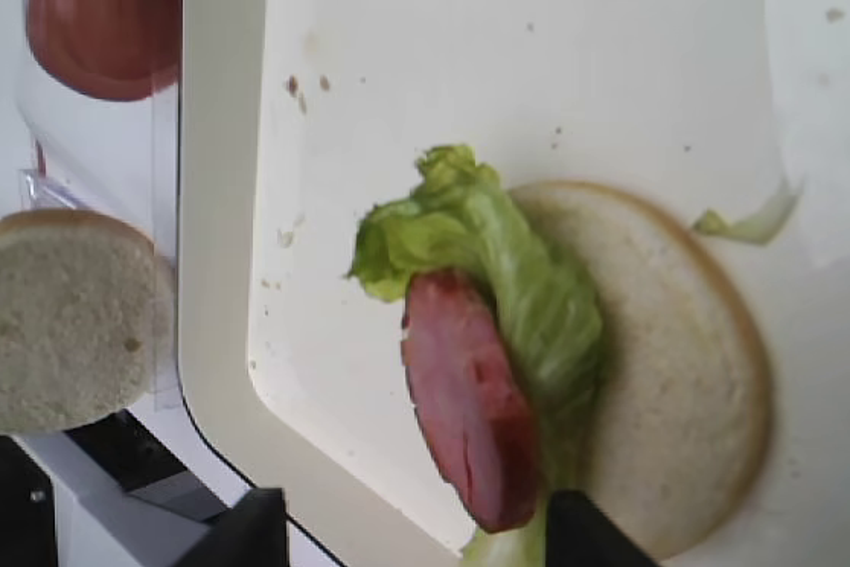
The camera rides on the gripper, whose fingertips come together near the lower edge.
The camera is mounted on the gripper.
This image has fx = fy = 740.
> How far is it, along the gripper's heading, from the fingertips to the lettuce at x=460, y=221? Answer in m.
0.051 m.
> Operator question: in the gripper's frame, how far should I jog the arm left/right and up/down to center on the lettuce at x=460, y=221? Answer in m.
Right 0.009 m / up 0.042 m.
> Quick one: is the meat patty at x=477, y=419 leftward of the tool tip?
No.
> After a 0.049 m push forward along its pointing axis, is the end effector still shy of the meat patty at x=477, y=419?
No.
